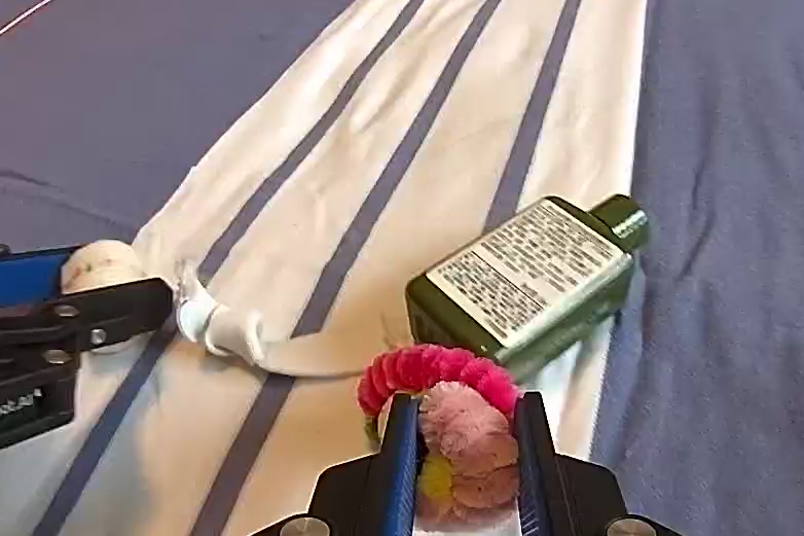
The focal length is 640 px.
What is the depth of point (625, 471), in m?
0.16
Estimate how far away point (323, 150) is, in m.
0.28
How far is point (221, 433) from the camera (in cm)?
18.1
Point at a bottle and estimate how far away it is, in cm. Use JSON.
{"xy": [514, 296], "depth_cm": 17.6}
